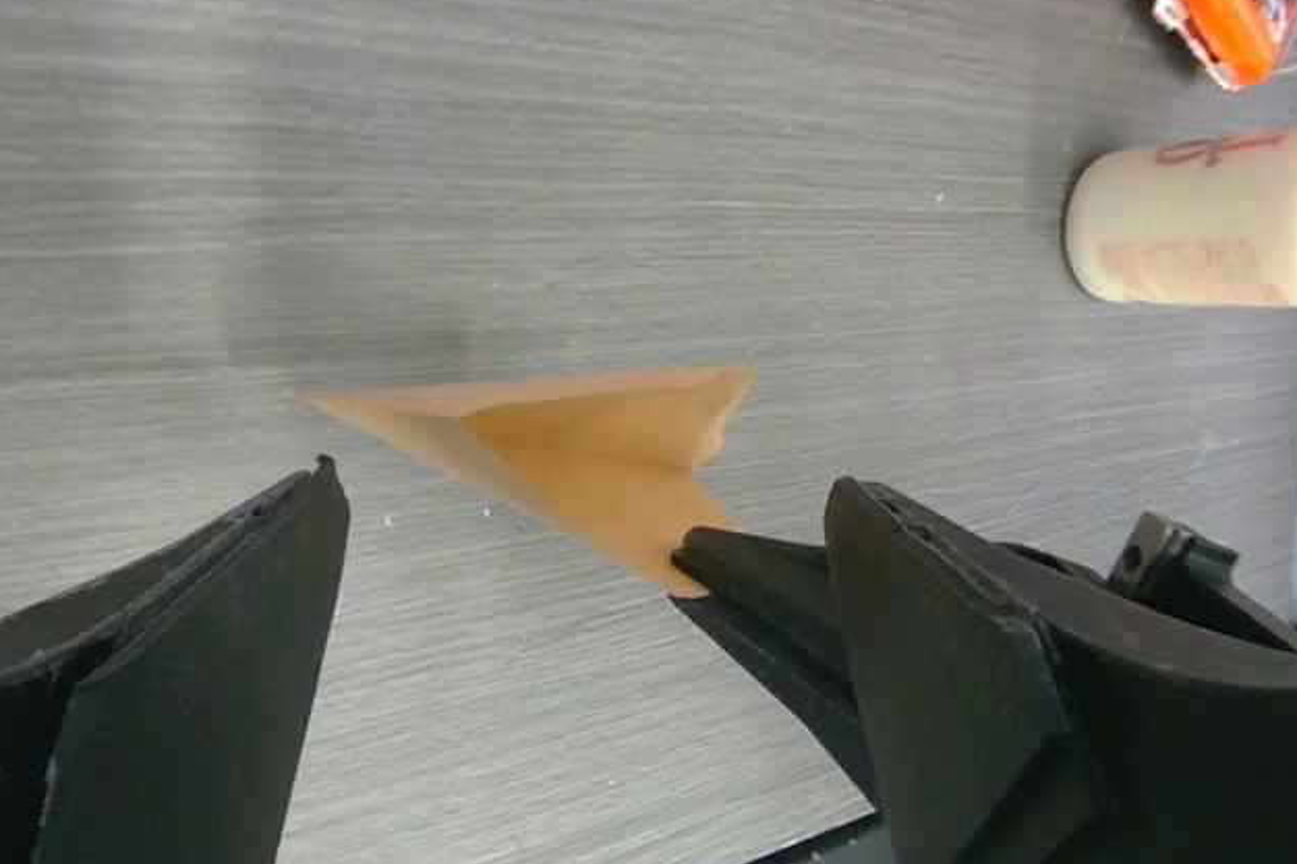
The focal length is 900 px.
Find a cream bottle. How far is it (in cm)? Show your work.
Position in the image: (1271, 218)
Opposite edges: (1276, 131), (1276, 305)
Size in the image = 305 − 131 = 174 px
Actual size ≈ 7.4 cm
Depth = focal length × actual size / size in the image = 900 × 7.4 / 174 = 38.3 cm
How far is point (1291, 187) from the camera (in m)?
0.362
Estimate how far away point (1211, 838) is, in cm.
6.1
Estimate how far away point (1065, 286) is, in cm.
45.7
